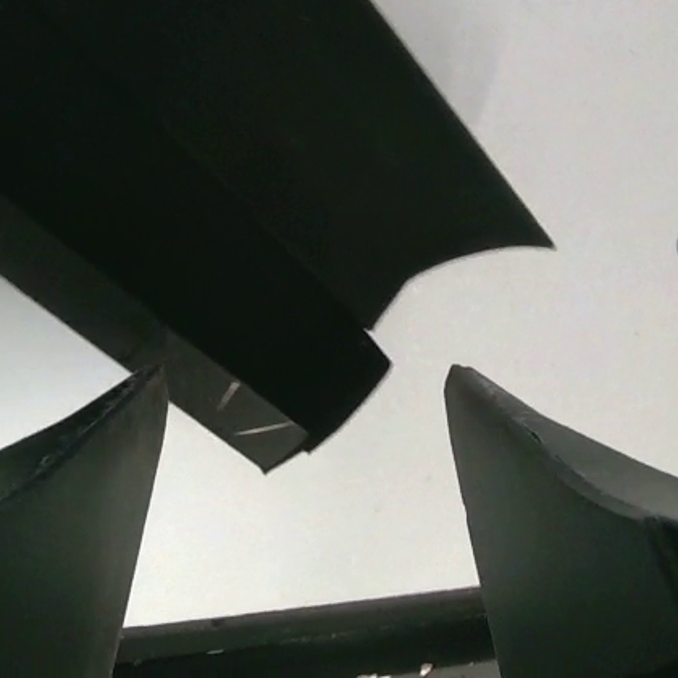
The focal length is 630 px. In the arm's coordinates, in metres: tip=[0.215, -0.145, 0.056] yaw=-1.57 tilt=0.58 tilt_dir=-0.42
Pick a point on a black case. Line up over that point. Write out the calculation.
Black case: at (191, 176)
Where the gripper would land: (272, 316)
Offset right in the picture ≈ -0.020 m
Offset up in the picture ≈ 0.040 m
Picture right, in the arm's axes = (cos(yaw), sin(yaw)) = (cos(-1.57), sin(-1.57)) = (0.001, -1.000)
Picture up, in the arm's axes = (-sin(yaw), cos(yaw)) = (1.000, 0.001)
Move = offset right × picture right + offset up × picture up = -0.020 × (0.001, -1.000) + 0.040 × (1.000, 0.001) = (0.040, 0.020) m
New position = tip + move = (0.215, -0.145) + (0.040, 0.020) = (0.255, -0.125) m
Length of the move = √(0.040² + 0.020²) = 0.045 m
Lined up before moving (within 0.02 m)? 0.045 ≥ 0.02, so no
